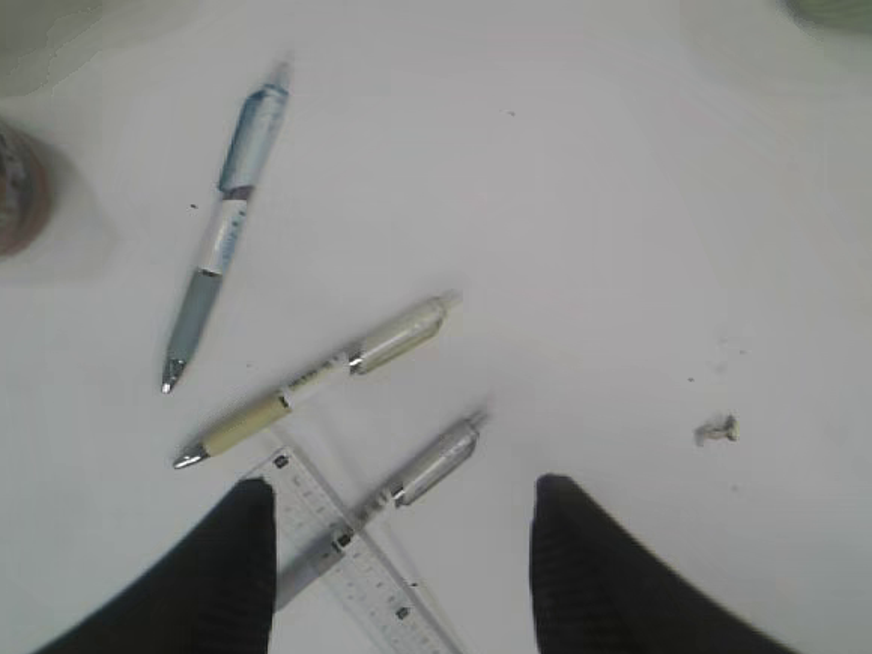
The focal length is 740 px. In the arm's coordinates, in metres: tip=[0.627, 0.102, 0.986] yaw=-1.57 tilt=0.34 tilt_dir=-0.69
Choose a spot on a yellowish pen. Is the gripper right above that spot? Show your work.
Yellowish pen: at (316, 376)
Spot straight below the gripper: (293, 354)
Error right in the image ≈ 0.010 m
Error up in the image ≈ -0.009 m
Image right, in the arm's axes = (cos(yaw), sin(yaw)) = (cos(-1.57), sin(-1.57)) = (0.001, -1.000)
Image up, in the arm's axes = (-sin(yaw), cos(yaw)) = (1.000, 0.001)
Move = error right · image right + error up · image up = 0.010 · (0.001, -1.000) + (-0.009) · (1.000, 0.001) = (-0.009, -0.010) m
Goal = tip + move = (0.627, 0.102) + (-0.009, -0.010) = (0.618, 0.092) m
Distance to move = √((-0.009)² + (-0.010)²) = 0.013 m
Lined up (within 0.02 m)? 0.013 < 0.02, so yes
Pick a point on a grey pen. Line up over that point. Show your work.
Grey pen: at (399, 489)
Spot straight below the gripper: (293, 354)
Error right in the image ≈ 0.048 m
Error up in the image ≈ -0.063 m
Image right, in the arm's axes = (cos(yaw), sin(yaw)) = (cos(-1.57), sin(-1.57)) = (0.001, -1.000)
Image up, in the arm's axes = (-sin(yaw), cos(yaw)) = (1.000, 0.001)
Move = error right · image right + error up · image up = 0.048 · (0.001, -1.000) + (-0.063) · (1.000, 0.001) = (-0.063, -0.048) m
Goal = tip + move = (0.627, 0.102) + (-0.063, -0.048) = (0.564, 0.054) m
Distance to move = √((-0.063)² + (-0.048)²) = 0.079 m
Lined up to begin with (within 0.02 m)? 0.079 ≥ 0.02, so no
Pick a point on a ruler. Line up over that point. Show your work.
Ruler: at (376, 585)
Spot straight below the gripper: (293, 354)
Error right in the image ≈ 0.039 m
Error up in the image ≈ -0.111 m
Image right, in the arm's axes = (cos(yaw), sin(yaw)) = (cos(-1.57), sin(-1.57)) = (0.001, -1.000)
Image up, in the arm's axes = (-sin(yaw), cos(yaw)) = (1.000, 0.001)
Move = error right · image right + error up · image up = 0.039 · (0.001, -1.000) + (-0.111) · (1.000, 0.001) = (-0.111, -0.039) m
Goal = tip + move = (0.627, 0.102) + (-0.111, -0.039) = (0.516, 0.063) m
Distance to move = √((-0.111)² + (-0.039)²) = 0.118 m
Lined up to begin with (within 0.02 m)? 0.118 ≥ 0.02, so no
